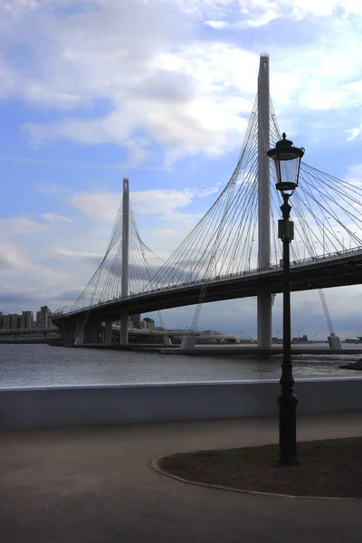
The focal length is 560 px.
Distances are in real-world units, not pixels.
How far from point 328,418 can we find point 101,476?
4.26 m

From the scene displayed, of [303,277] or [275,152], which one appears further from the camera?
[303,277]

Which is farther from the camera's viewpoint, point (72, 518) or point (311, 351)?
point (311, 351)

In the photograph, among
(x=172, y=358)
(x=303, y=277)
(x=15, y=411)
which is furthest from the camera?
(x=172, y=358)

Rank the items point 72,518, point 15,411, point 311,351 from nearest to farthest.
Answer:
point 72,518 < point 15,411 < point 311,351

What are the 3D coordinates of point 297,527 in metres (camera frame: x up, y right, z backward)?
(-1.75, 0.79, -3.82)

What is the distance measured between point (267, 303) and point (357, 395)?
134 feet

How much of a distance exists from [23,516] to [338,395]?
6097 mm

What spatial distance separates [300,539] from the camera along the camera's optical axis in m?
3.62

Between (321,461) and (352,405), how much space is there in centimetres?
361

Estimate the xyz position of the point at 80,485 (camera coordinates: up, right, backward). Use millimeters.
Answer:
(-1809, -845, -4734)

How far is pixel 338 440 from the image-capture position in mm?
6559

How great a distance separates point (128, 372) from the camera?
34.8m

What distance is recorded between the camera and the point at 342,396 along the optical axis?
350 inches

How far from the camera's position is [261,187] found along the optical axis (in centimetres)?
4797

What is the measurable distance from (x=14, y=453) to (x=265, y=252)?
136ft

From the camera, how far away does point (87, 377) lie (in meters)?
29.5

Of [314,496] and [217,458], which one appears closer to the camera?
[314,496]

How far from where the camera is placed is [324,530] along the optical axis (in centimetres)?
377

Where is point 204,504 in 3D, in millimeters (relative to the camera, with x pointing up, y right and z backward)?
(-1778, 183, -4273)

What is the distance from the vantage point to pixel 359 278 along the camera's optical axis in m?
44.9

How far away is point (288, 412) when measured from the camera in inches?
221

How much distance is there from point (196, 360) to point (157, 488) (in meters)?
44.6
